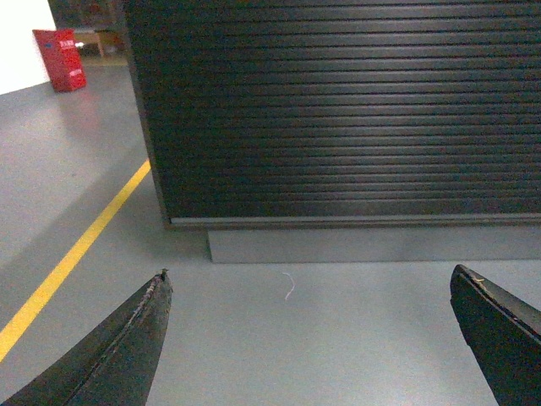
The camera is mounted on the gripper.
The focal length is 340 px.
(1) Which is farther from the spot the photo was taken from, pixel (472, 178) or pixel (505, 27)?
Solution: pixel (472, 178)
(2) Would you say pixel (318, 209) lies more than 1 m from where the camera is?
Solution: nope
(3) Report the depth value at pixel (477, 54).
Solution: 0.649 m
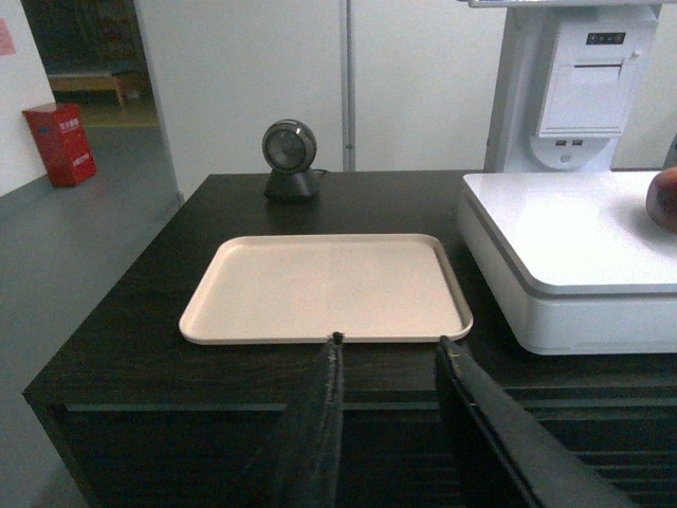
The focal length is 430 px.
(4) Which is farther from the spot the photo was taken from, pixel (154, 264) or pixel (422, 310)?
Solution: pixel (154, 264)
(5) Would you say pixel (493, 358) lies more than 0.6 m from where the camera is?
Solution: nope
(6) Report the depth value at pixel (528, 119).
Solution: 0.620 m
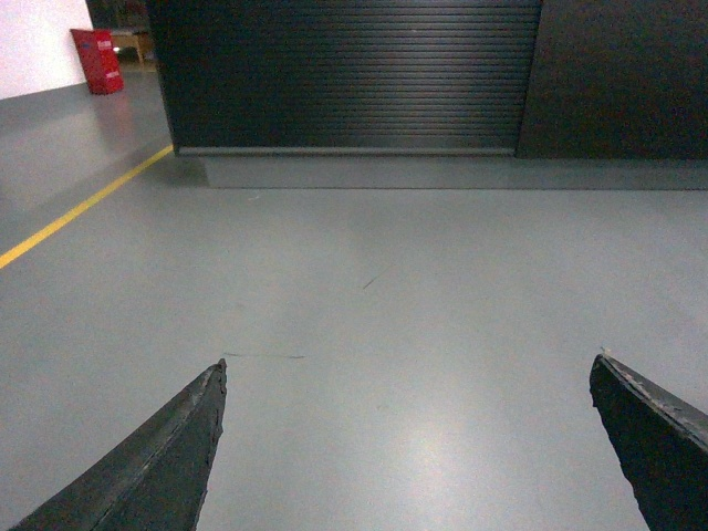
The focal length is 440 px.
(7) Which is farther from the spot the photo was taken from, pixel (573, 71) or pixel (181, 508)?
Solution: pixel (573, 71)
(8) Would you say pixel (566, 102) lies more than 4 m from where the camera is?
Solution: nope
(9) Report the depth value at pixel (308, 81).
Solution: 1.577 m
